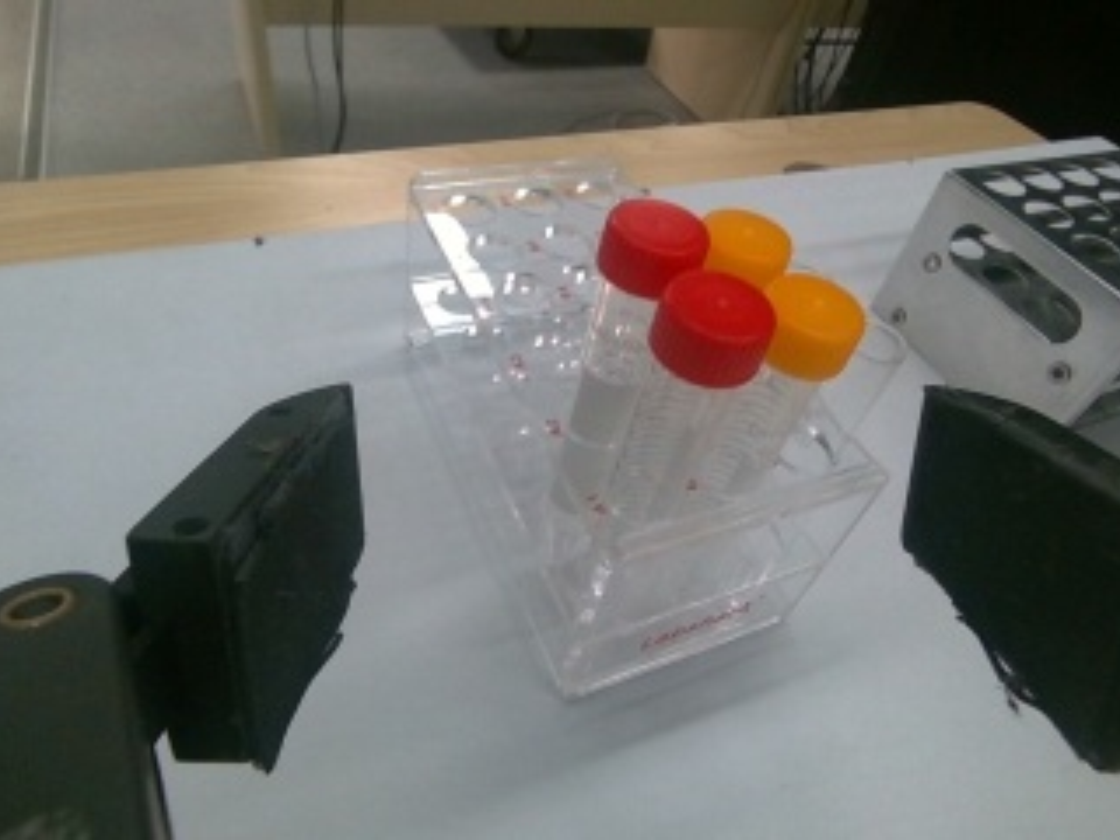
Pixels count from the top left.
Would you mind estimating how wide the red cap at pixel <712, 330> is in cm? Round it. 2cm
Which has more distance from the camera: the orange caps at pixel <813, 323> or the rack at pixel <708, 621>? The rack
